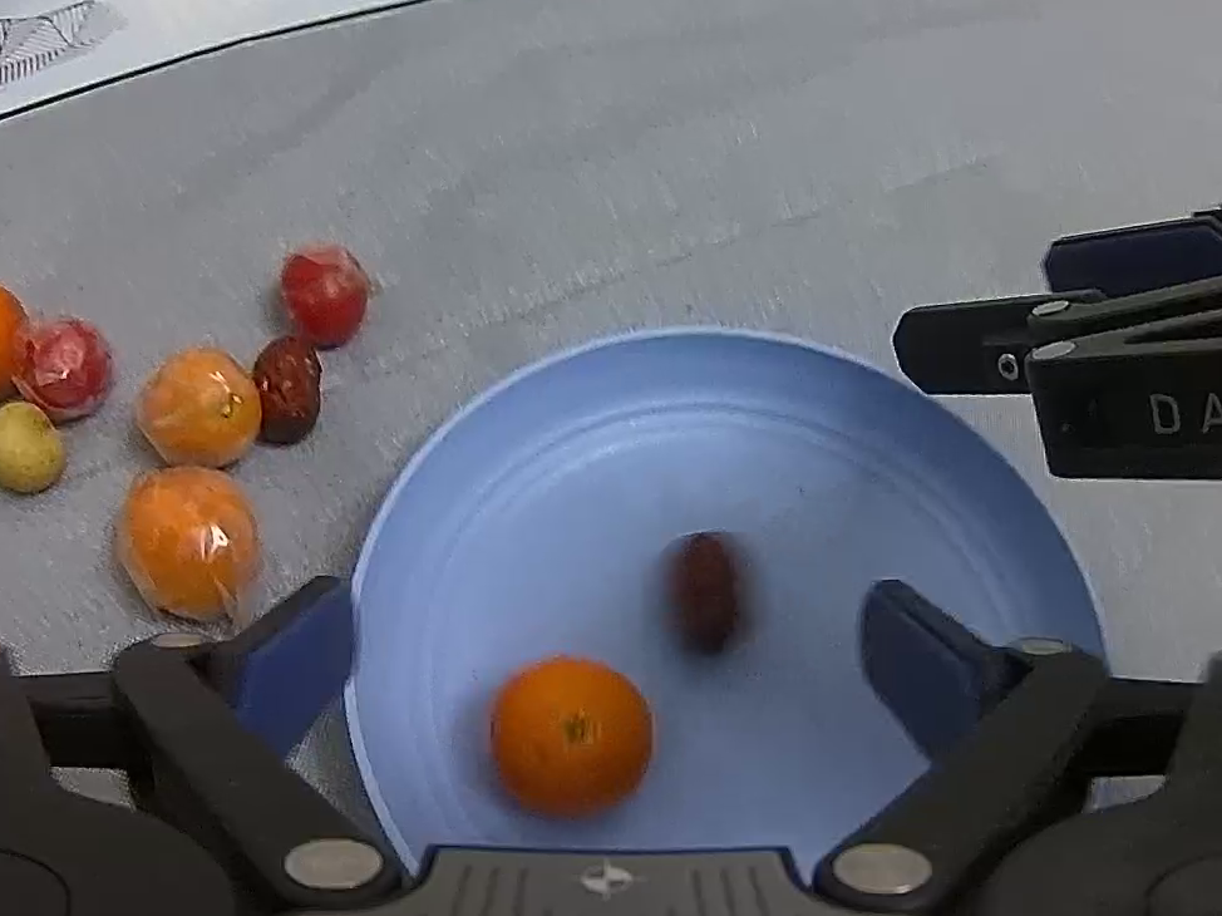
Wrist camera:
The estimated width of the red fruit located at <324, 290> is 0.028 m.
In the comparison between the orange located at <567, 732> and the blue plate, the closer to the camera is the orange.
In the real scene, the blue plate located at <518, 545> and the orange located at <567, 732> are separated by 0.067 m, point to point.
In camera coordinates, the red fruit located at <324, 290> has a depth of 0.291 m.
